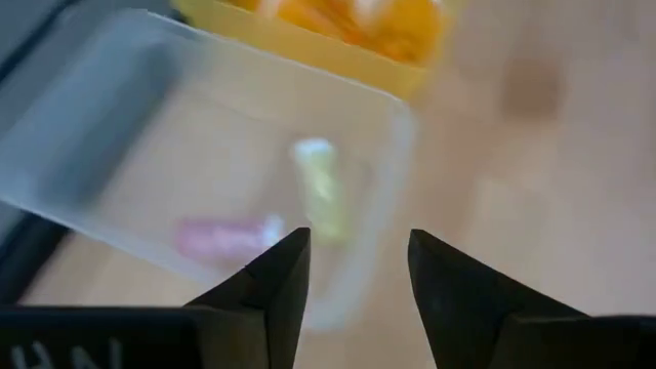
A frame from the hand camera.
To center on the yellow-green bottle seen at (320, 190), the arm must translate left.
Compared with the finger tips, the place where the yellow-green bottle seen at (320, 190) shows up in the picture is higher.
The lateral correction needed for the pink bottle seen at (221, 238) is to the left.
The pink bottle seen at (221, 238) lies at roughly 21.6 cm from the camera.
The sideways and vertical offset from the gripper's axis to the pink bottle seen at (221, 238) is 8.1 cm left and 4.9 cm down.
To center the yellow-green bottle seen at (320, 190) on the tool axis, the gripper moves 1.8 cm left and 2.5 cm down.
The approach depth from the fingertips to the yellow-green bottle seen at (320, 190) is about 12.0 cm.
